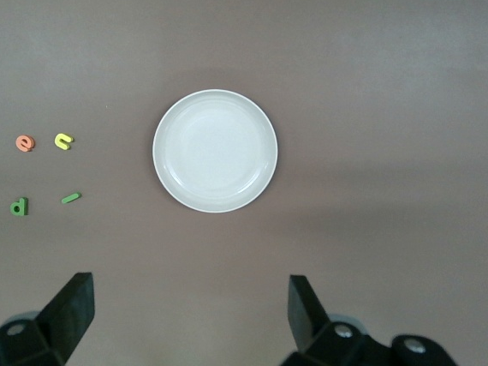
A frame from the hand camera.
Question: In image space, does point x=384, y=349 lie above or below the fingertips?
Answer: below

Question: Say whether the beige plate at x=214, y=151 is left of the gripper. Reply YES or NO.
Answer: NO

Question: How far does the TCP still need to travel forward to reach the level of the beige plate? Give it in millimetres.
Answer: ~390 mm

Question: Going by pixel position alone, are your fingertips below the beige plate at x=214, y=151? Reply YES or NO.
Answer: YES

